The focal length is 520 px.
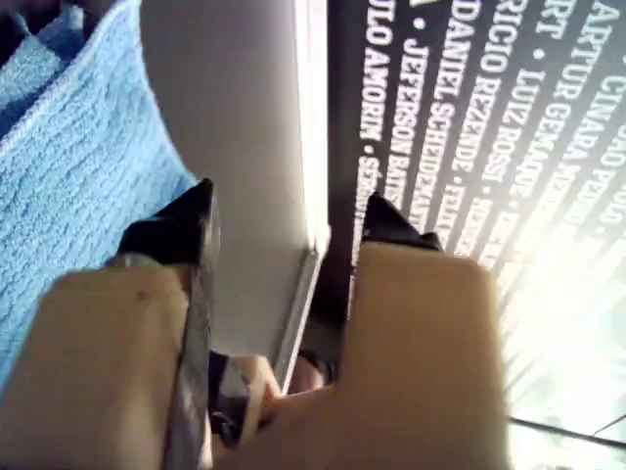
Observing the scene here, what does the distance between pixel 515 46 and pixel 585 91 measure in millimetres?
102

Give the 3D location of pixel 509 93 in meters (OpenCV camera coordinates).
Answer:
(0.259, -0.179, 0.614)

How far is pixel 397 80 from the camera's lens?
0.638 metres

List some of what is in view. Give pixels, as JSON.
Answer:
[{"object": "cloth", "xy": [67, 176]}]

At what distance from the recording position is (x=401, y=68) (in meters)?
0.622

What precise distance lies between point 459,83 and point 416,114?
0.071m

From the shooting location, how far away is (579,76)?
57.3 cm

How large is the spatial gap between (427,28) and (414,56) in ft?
0.126

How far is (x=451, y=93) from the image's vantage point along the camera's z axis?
63.5 cm

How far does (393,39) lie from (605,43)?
0.721ft

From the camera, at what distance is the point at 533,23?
53.7cm

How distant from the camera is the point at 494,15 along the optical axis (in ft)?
1.772

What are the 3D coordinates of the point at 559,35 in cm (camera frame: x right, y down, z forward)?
(28.3, -21.9, 54.1)

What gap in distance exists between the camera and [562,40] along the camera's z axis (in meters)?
0.544

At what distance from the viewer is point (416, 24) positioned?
57.1cm
